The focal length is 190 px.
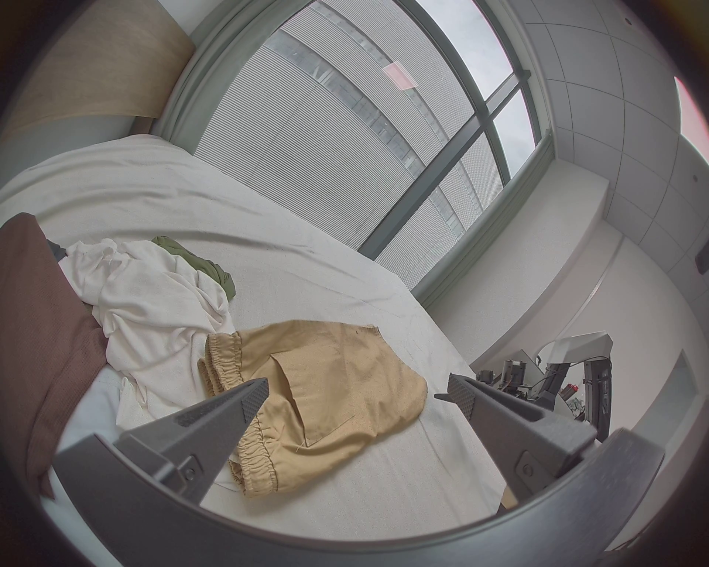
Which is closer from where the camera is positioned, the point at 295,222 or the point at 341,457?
the point at 341,457

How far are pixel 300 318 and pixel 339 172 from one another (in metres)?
1.078

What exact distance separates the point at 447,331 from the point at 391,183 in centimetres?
155.9

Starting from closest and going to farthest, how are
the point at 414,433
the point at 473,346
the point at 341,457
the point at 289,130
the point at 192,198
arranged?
the point at 341,457, the point at 414,433, the point at 192,198, the point at 289,130, the point at 473,346

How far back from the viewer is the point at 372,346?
47.3 cm

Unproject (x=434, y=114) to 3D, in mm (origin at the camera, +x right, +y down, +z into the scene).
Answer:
(588, -1238, 1043)

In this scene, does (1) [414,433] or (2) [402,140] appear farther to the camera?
(2) [402,140]

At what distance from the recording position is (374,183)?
1258mm

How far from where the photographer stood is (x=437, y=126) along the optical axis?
111.2 centimetres

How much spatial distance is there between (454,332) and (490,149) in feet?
6.020

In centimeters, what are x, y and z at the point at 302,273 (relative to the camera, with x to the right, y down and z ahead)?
(-14.6, -2.9, 53.2)

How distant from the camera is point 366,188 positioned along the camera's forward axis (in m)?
1.263

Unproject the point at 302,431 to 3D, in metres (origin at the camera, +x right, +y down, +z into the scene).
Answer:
(-0.055, 0.158, 0.169)

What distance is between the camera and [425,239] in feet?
5.291

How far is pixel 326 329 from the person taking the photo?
0.342 meters

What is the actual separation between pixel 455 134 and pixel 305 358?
1.831 metres

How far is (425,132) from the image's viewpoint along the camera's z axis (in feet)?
3.674

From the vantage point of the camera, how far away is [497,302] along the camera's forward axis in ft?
5.280

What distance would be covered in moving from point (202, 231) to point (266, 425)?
0.411m

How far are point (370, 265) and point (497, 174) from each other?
5.468ft

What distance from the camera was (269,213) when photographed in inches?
28.99

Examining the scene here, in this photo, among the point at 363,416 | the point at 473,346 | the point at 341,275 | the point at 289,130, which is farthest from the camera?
the point at 473,346

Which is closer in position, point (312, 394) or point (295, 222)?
point (312, 394)
